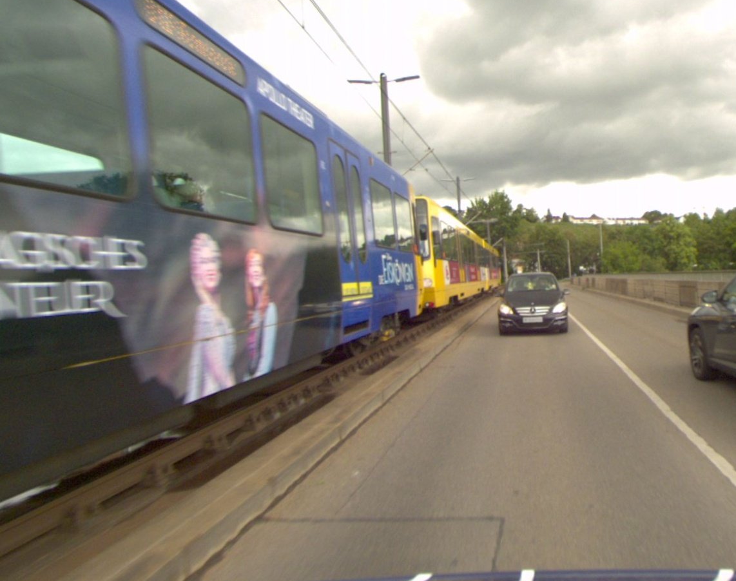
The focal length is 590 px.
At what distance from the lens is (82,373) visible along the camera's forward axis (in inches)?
145

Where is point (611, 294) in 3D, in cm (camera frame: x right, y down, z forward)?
(1392, 26, 3122)

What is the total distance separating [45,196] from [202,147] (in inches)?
177

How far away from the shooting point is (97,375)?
3.78 metres

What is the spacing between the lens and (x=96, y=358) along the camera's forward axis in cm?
377

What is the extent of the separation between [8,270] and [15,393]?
572 millimetres

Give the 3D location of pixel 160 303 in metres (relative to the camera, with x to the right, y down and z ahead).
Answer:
(-1.26, 0.08, 4.36)

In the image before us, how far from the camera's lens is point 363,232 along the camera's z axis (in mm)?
9024

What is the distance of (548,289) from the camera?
15655mm

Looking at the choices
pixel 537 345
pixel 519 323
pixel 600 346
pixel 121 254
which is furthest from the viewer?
pixel 519 323

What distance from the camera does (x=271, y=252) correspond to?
5.99 meters

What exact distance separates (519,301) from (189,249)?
10993 mm

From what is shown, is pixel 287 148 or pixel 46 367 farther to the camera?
pixel 287 148

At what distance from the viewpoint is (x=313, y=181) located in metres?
7.25

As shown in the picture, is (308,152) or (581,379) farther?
(581,379)

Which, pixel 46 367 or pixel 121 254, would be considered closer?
pixel 46 367

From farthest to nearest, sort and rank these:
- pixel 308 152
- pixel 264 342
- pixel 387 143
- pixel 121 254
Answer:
pixel 387 143 > pixel 308 152 > pixel 264 342 > pixel 121 254

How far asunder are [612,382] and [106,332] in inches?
251

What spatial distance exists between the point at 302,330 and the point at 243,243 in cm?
141

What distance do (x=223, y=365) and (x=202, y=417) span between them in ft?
1.53

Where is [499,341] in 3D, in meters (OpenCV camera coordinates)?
(3.33, 1.26, 14.20)

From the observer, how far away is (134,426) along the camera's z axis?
4.10 m

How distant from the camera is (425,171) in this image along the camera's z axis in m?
23.5
